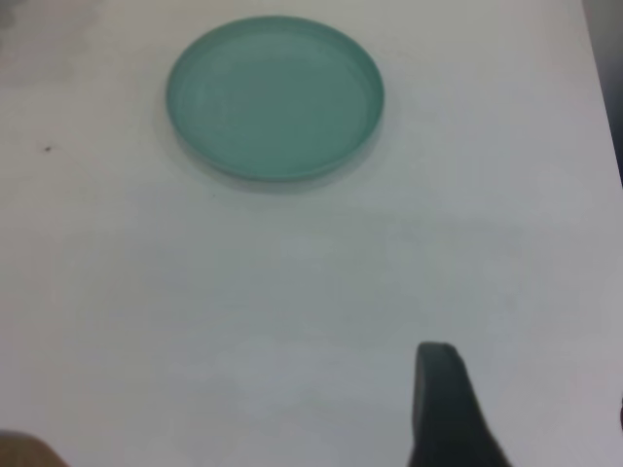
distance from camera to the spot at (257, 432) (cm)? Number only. 42.2
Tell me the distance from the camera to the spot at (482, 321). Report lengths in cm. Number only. 46.9
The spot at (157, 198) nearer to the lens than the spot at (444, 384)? no
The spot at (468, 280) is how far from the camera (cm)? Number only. 48.7
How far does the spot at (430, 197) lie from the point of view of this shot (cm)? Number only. 52.8
